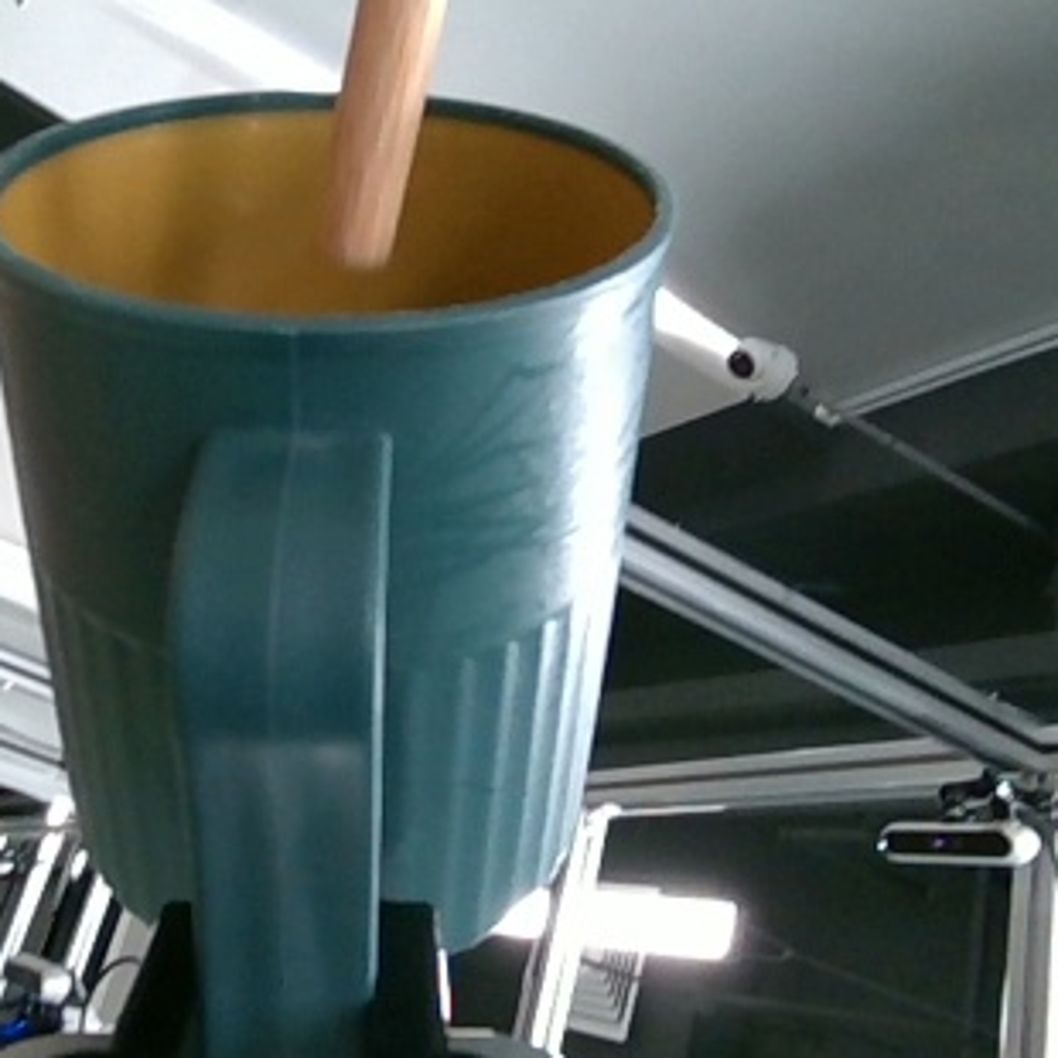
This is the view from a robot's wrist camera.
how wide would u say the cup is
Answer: 6.0 cm
